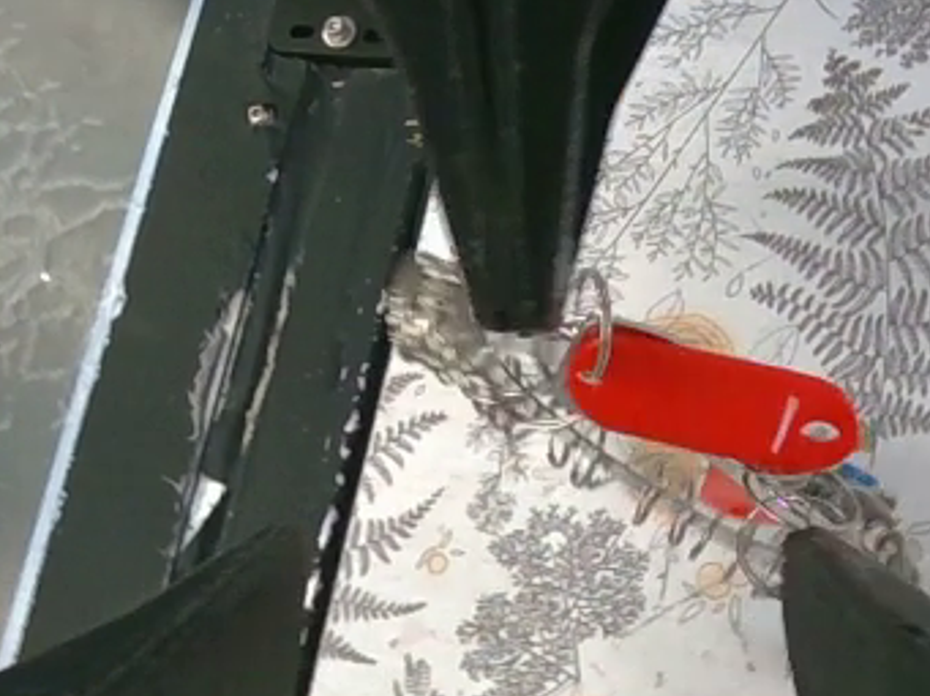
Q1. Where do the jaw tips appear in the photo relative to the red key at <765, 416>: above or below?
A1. The jaw tips appear below the red key at <765, 416> in the photo.

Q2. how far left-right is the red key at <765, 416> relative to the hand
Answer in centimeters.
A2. Something like 3.6 cm right.

